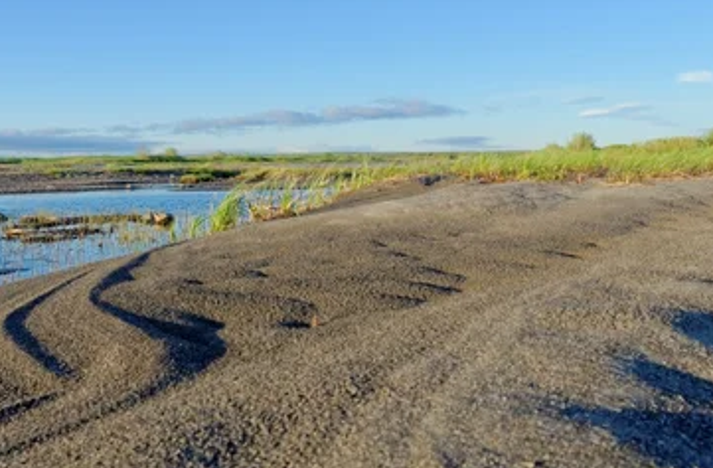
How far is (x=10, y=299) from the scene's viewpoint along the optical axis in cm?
470

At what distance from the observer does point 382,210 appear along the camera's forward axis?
26.1ft

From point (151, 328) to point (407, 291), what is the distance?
1.56 m

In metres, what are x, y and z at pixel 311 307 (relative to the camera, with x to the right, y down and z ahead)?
(-0.25, 0.39, 4.21)

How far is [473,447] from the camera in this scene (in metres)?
1.98

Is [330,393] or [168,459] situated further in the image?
[330,393]

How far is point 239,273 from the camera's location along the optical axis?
5.05m

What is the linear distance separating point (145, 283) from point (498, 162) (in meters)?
11.1

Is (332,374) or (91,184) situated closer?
(332,374)

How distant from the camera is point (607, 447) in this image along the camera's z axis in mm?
1974

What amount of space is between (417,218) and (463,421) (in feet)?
17.8

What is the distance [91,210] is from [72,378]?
18517 millimetres

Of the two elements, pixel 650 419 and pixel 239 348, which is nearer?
pixel 650 419

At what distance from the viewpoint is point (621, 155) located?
17.0 meters

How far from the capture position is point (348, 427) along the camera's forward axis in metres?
2.19

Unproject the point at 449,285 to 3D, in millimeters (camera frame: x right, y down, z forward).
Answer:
(555, 307, 4807)

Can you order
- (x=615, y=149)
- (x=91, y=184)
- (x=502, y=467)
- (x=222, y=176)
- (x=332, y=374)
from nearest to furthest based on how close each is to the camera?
1. (x=502, y=467)
2. (x=332, y=374)
3. (x=615, y=149)
4. (x=91, y=184)
5. (x=222, y=176)

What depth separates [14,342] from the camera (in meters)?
3.51

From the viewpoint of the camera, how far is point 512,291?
14.4 feet

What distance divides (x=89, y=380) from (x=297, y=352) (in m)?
0.82

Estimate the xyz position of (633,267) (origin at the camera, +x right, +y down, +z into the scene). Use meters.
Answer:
(1.67, 0.20, 4.91)

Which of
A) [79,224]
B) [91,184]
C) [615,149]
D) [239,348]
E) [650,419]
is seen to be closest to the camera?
[650,419]

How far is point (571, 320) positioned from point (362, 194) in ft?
31.7
